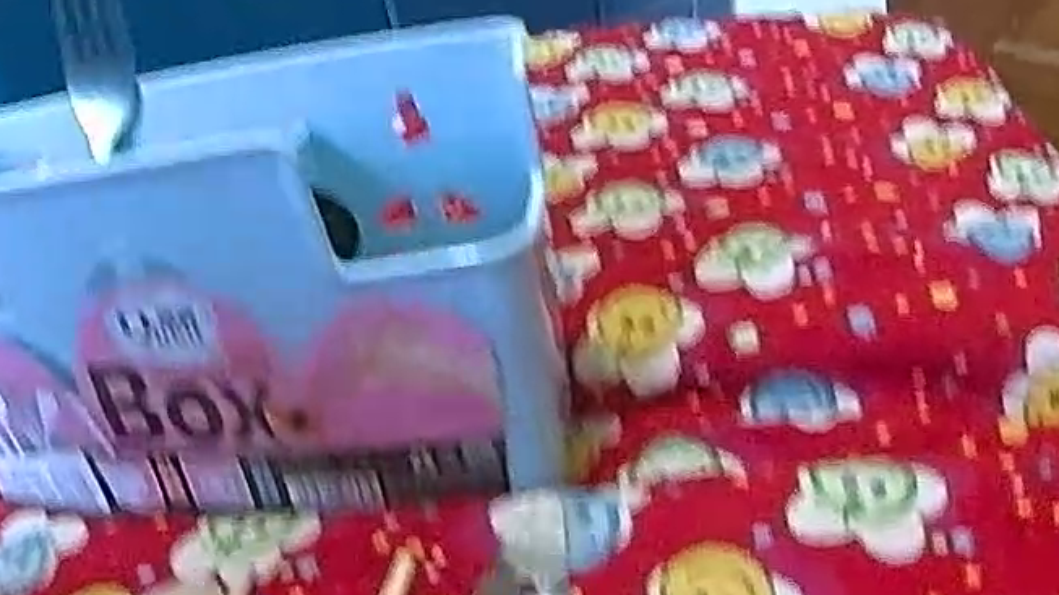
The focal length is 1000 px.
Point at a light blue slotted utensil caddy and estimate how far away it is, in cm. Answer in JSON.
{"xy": [146, 329], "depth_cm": 24.8}
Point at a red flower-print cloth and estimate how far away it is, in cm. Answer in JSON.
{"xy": [913, 527], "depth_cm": 21.0}
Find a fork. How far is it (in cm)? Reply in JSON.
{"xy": [93, 38], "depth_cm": 26.8}
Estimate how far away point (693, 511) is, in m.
0.234
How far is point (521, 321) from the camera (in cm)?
23.8
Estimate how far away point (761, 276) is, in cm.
30.2
